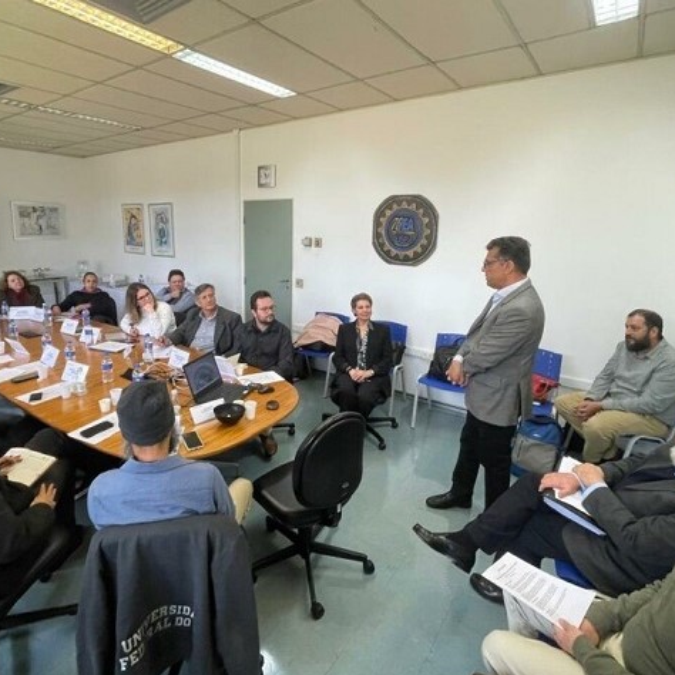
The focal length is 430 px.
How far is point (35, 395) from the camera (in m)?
2.562
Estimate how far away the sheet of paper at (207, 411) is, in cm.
228.5
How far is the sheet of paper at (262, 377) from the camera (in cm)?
285.0
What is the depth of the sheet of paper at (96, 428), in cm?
207.3
